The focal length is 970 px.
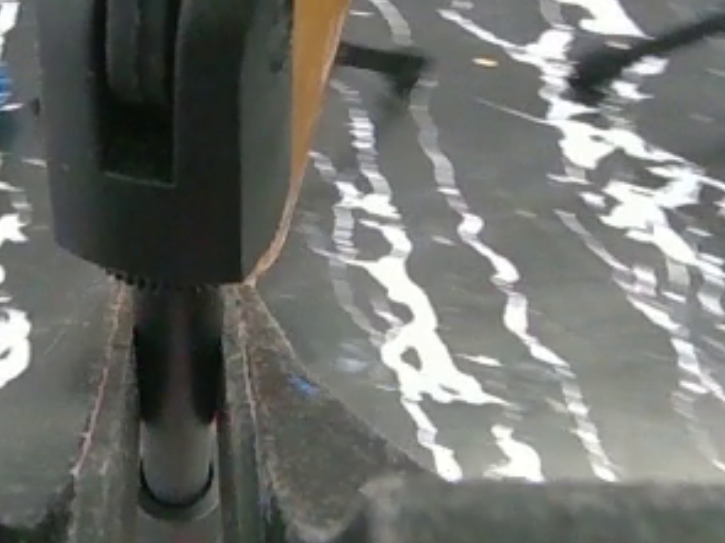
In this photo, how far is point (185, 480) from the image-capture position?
132 millimetres

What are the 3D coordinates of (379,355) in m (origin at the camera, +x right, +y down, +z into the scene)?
(0.005, 0.030, 0.360)

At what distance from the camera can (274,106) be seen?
8.3cm

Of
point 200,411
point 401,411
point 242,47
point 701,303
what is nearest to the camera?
point 242,47

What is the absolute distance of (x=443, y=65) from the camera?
16.59 inches

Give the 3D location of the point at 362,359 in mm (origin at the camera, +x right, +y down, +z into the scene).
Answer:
(-1, 32, 359)

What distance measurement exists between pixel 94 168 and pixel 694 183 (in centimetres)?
35.0

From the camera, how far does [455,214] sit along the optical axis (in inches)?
15.27

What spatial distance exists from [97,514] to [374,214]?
0.318 m

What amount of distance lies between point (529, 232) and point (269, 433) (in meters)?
0.308

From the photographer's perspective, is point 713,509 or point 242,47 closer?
point 713,509

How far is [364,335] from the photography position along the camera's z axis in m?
0.364

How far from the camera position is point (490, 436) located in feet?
1.145

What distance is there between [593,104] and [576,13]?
5.0cm

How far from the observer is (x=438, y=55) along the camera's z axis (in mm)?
424

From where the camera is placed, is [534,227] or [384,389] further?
[534,227]

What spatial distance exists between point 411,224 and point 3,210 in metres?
0.166

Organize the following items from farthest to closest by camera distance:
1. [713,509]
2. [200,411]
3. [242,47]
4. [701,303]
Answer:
[701,303]
[200,411]
[242,47]
[713,509]

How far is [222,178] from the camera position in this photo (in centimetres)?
8.2

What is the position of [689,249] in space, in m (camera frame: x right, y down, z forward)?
(0.120, -0.009, 0.384)

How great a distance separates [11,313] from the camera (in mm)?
361

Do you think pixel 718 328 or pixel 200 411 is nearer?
pixel 200 411

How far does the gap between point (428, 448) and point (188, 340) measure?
24.4 cm
